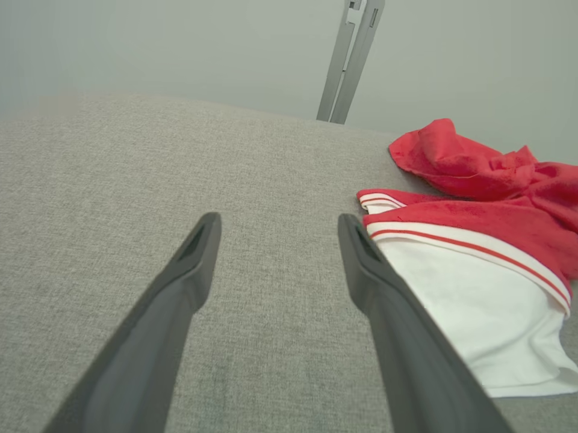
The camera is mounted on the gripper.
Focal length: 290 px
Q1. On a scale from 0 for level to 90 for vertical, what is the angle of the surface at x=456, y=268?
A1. about 22°

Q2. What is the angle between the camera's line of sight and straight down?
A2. about 46°

